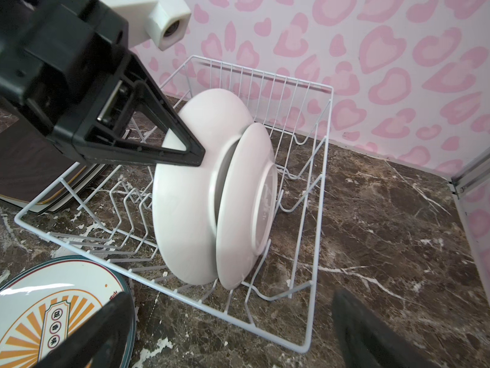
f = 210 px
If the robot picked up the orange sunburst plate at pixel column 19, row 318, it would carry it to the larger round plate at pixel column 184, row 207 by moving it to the right in the frame.
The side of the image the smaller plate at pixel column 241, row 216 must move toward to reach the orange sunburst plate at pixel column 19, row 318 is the left.
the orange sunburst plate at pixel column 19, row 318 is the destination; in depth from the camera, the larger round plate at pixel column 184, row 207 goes farther
